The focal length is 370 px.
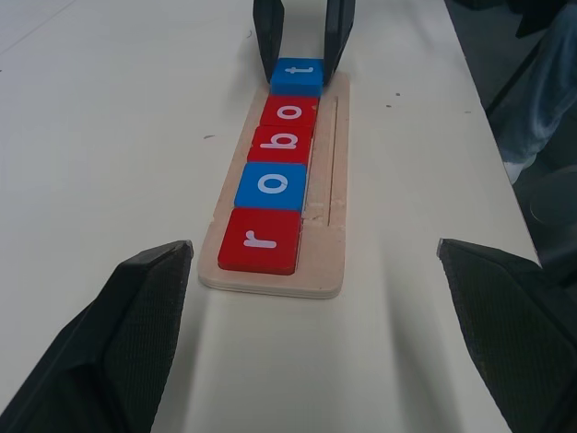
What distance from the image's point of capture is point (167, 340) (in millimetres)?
83

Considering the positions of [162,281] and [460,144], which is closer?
[162,281]

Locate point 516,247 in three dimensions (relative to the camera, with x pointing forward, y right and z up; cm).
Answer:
(15.4, 9.7, -1.3)

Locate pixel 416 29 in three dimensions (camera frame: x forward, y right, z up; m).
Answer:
(0.298, 0.105, 0.155)

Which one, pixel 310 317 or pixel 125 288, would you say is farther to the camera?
pixel 310 317

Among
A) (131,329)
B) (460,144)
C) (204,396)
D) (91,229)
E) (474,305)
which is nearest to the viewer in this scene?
(131,329)

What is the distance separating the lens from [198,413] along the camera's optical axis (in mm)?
119

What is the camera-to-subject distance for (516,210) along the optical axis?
6.63 inches

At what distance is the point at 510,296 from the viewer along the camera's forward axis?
0.241 feet

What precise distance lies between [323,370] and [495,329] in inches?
2.55

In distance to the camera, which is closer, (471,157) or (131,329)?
(131,329)

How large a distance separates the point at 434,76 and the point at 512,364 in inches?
8.77

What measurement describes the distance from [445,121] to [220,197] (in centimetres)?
13.9

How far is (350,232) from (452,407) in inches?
3.05

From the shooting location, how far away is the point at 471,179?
18.3 cm

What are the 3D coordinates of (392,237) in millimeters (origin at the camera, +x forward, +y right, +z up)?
(162, 46, -9)

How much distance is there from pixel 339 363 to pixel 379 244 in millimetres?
55

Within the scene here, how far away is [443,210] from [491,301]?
0.319 ft

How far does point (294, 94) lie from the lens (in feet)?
0.741

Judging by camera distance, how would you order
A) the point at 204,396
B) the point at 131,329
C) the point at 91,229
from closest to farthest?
the point at 131,329 < the point at 204,396 < the point at 91,229

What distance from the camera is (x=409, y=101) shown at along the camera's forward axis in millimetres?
230

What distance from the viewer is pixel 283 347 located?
13.2 centimetres

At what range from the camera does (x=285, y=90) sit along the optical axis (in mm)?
226
